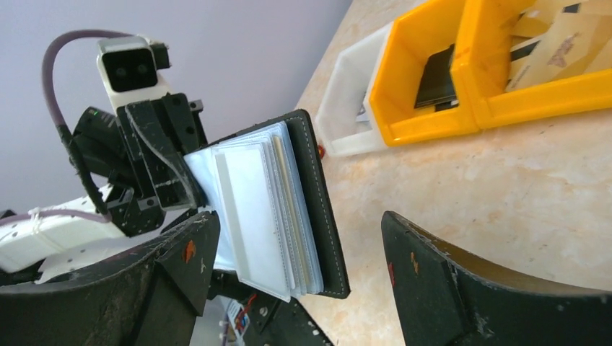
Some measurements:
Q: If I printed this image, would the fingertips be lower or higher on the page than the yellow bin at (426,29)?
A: Lower.
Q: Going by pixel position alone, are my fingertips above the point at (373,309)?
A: Yes.
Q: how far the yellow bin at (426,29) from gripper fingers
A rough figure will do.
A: 0.38 m.
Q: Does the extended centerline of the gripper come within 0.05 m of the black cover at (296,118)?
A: Yes.
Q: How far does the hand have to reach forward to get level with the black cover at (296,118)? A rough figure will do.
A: 0.04 m.
